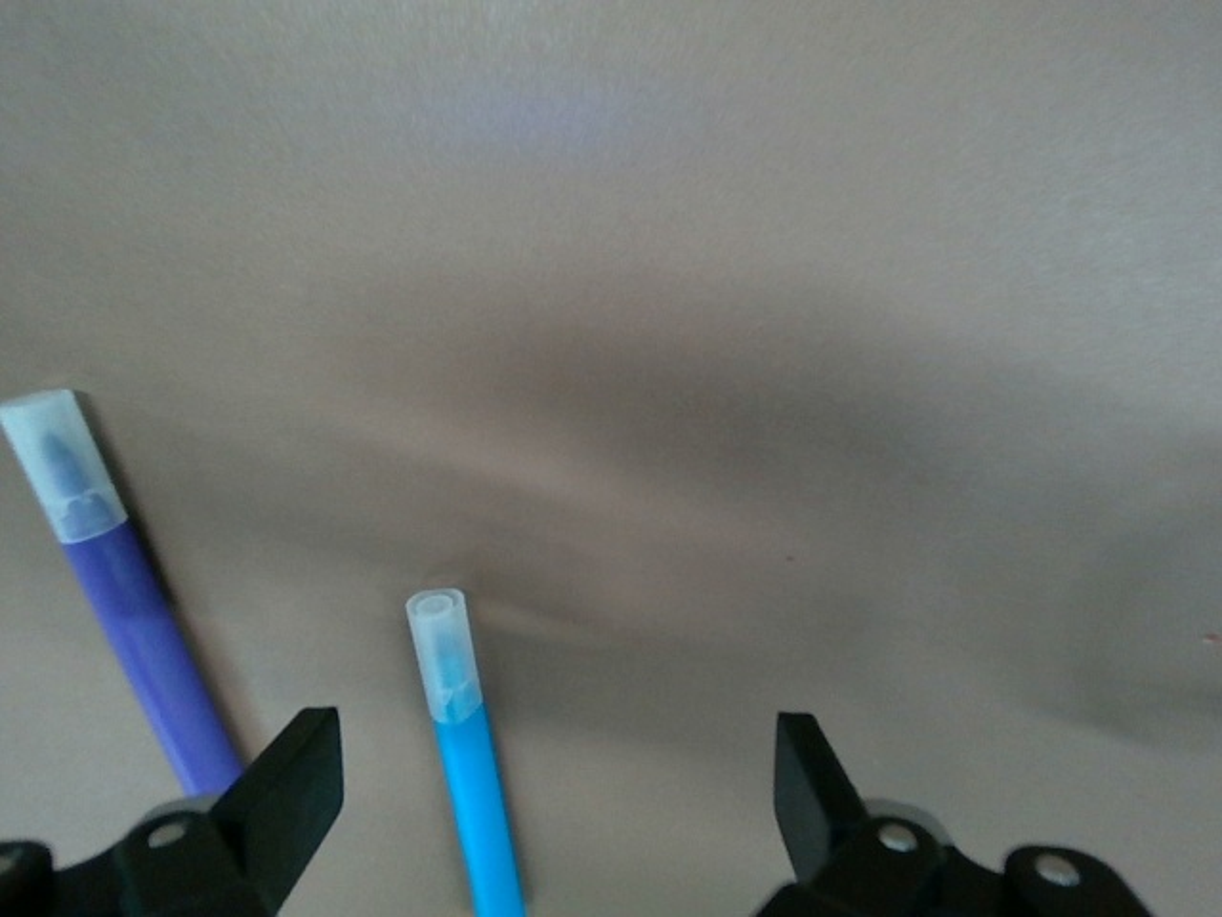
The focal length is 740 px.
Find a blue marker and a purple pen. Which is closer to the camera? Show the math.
Blue marker: at (434, 612), depth ≈ 19.8 cm
Purple pen: at (44, 425), depth ≈ 17.7 cm
Comparison: 17.7 < 19.8
Closer: purple pen
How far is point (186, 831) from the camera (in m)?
0.106
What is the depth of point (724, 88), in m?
0.158
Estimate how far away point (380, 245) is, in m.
0.170
